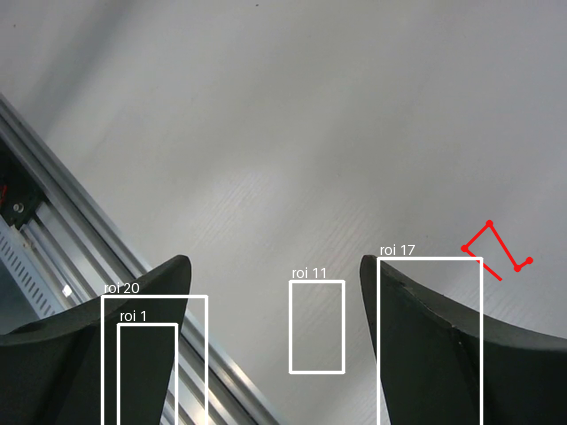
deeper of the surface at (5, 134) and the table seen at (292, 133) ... surface at (5, 134)
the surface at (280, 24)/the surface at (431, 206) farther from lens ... surface at (280, 24)
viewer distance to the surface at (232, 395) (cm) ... 34.8
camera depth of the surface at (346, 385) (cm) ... 30.9
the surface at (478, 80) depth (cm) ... 29.7
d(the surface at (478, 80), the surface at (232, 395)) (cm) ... 37.5
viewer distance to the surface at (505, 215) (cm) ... 27.9
